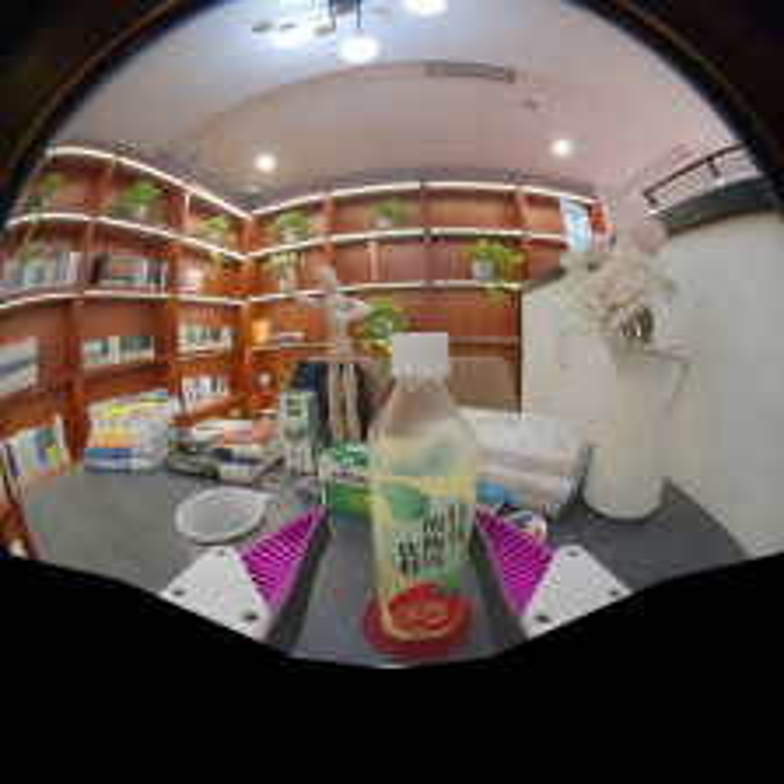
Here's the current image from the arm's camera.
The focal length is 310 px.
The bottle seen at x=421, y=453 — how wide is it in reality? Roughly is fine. approx. 4 cm
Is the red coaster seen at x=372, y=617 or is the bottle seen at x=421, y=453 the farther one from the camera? the red coaster
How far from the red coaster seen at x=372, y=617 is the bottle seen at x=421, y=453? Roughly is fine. approx. 18 cm
